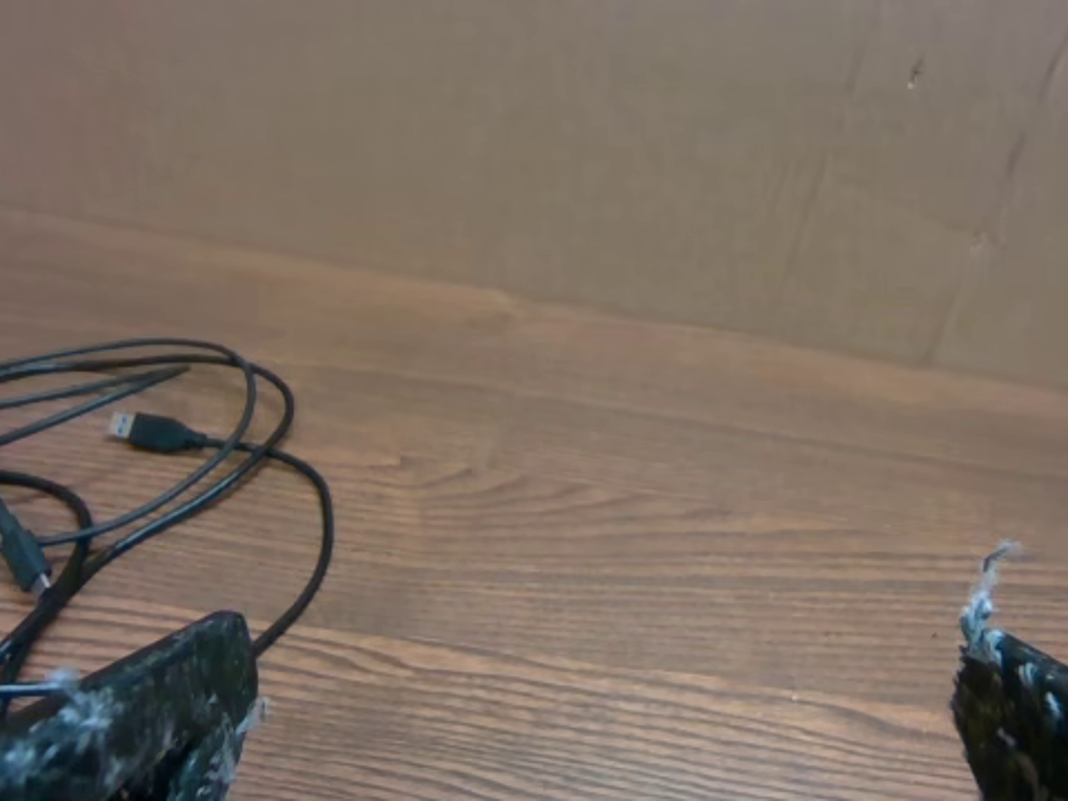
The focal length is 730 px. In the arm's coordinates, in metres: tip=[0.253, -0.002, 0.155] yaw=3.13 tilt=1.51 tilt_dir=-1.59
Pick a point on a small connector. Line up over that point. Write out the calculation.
Small connector: at (152, 432)
Going straight down, the gripper lands: below the picture
Error right in the picture: about -0.210 m
Error up in the picture: about 0.239 m
Picture right, in the arm's axes = (cos(yaw), sin(yaw)) = (cos(3.13), sin(3.13)) = (-1.000, 0.012)
Picture up, in the arm's axes = (-sin(yaw), cos(yaw)) = (-0.012, -1.000)
Move = error right * picture right + error up * picture up = -0.210 * (-1.000, 0.012) + 0.239 * (-0.012, -1.000) = (0.207, -0.242) m
Goal = tip + move = (0.253, -0.002) + (0.207, -0.242) = (0.460, -0.244) m
Distance to move = sqrt(0.207^2 + (-0.242)^2) = 0.318 m
Lined up before the move (within 0.02 m)? 0.318 >= 0.02, so no
